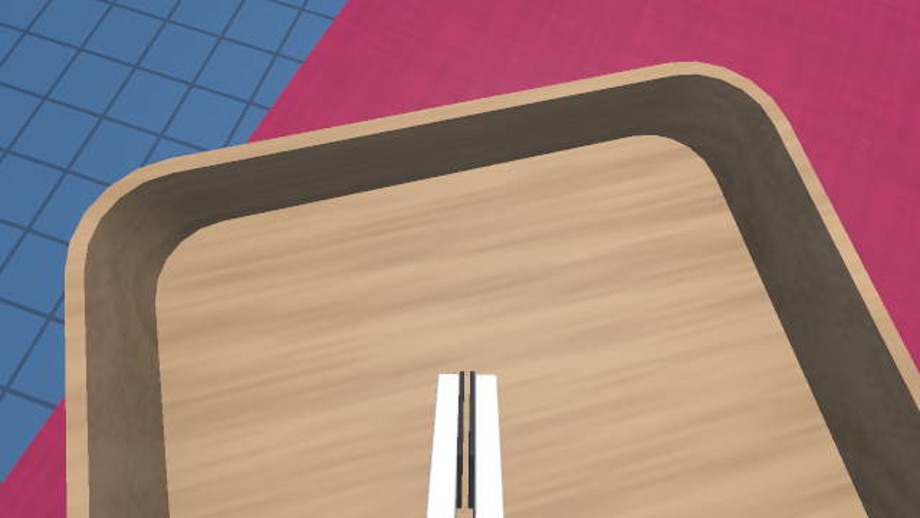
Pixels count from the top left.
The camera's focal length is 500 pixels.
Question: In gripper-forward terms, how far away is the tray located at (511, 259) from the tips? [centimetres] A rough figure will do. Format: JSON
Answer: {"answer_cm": 5}

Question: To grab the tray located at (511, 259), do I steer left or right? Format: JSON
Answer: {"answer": "right"}

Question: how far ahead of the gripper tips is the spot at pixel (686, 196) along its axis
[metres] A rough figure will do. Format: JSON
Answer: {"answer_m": 0.07}

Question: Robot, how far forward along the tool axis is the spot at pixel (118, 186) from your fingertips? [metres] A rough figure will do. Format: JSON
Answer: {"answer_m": 0.03}

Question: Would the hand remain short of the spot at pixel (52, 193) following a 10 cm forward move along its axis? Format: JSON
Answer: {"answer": false}

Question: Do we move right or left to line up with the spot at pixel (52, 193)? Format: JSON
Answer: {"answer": "left"}

